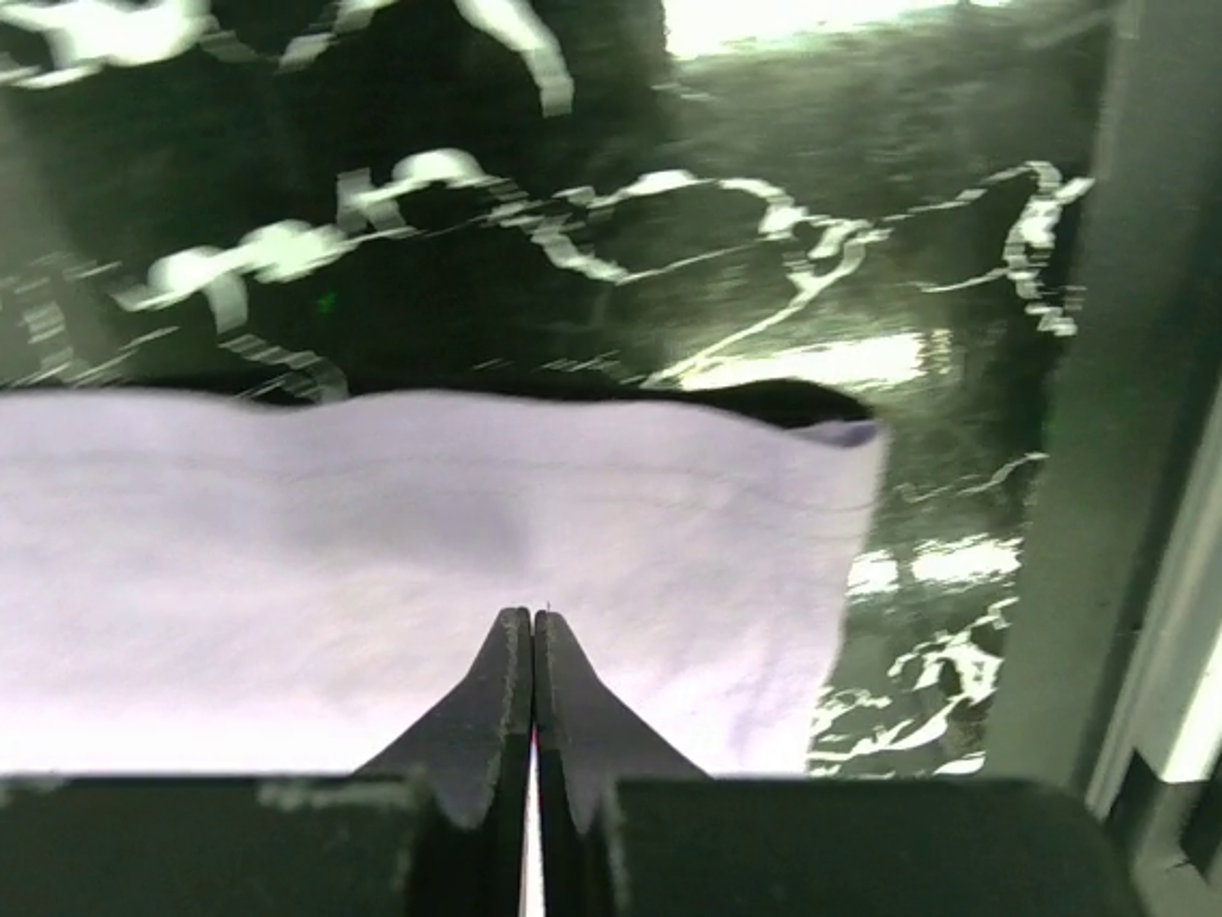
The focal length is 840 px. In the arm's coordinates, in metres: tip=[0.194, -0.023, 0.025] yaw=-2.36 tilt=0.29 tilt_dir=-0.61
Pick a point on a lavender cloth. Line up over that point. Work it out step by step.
Lavender cloth: pixel (136, 580)
Where the gripper would land: (539, 577)
Gap right in the image: about -0.080 m
Gap up in the image: about -0.001 m
Image right, in the arm's axes = (cos(yaw), sin(yaw)) = (cos(-2.36), sin(-2.36)) = (-0.710, -0.704)
Image up, in the arm's axes = (-sin(yaw), cos(yaw)) = (0.704, -0.710)
Move = gap right * image right + gap up * image up = -0.080 * (-0.710, -0.704) + (-0.001) * (0.704, -0.710) = (0.056, 0.057) m
New position = tip + move = (0.194, -0.023) + (0.056, 0.057) = (0.250, 0.034) m
Length of the move = sqrt(0.056^2 + 0.057^2) = 0.080 m
Lined up before moving (within 0.02 m)? 0.080 >= 0.02, so no
